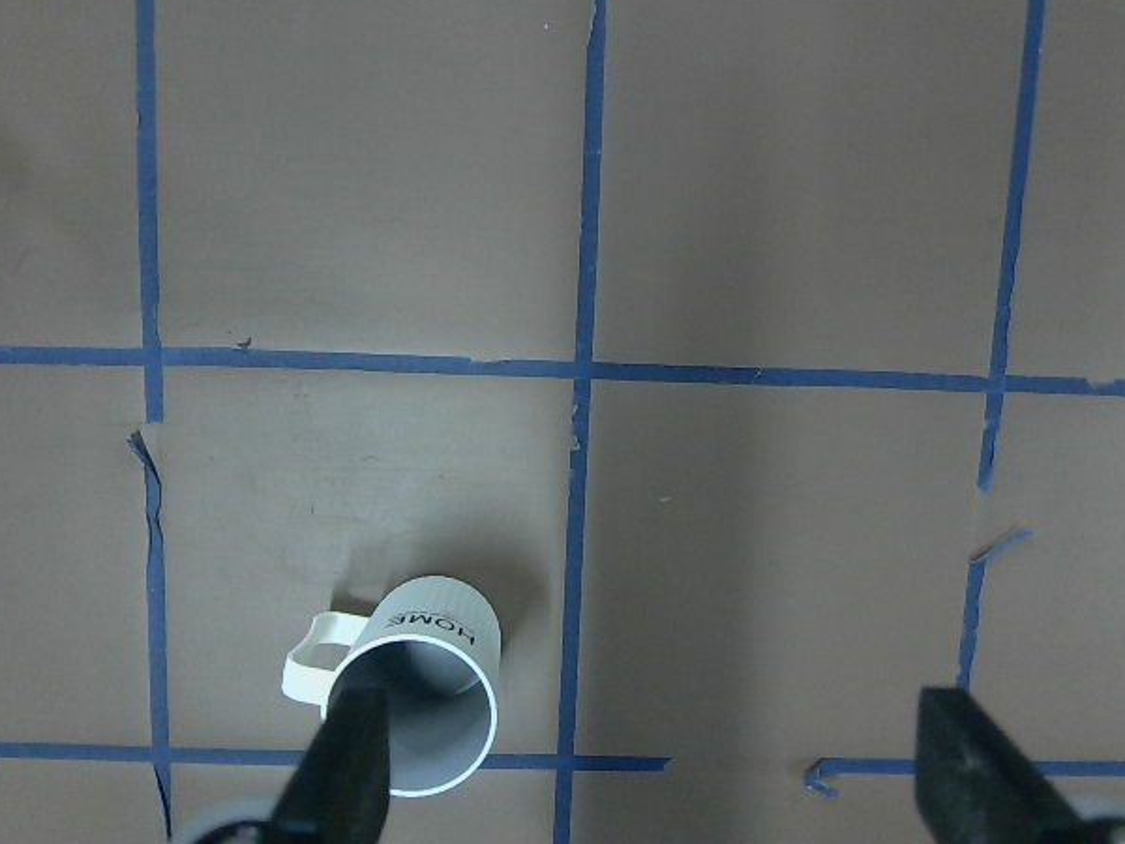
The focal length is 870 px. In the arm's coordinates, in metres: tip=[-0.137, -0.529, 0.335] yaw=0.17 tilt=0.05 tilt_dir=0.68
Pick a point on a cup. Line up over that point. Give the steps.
Cup: pixel (430, 676)
Going straight down, the gripper lands at: (579, 445)
Error right in the image ≈ -0.092 m
Error up in the image ≈ -0.135 m
Image right, in the arm's axes = (cos(yaw), sin(yaw)) = (cos(0.17), sin(0.17)) = (0.986, 0.169)
Image up, in the arm's axes = (-sin(yaw), cos(yaw)) = (-0.169, 0.986)
Move = error right * image right + error up * image up = -0.092 * (0.986, 0.169) + (-0.135) * (-0.169, 0.986) = (-0.068, -0.149) m
Goal = tip + move = (-0.137, -0.529) + (-0.068, -0.149) = (-0.205, -0.678) m
Distance to move = sqrt((-0.068)^2 + (-0.149)^2) = 0.164 m
Lined up before the move (within 0.02 m)? 0.164 >= 0.02, so no
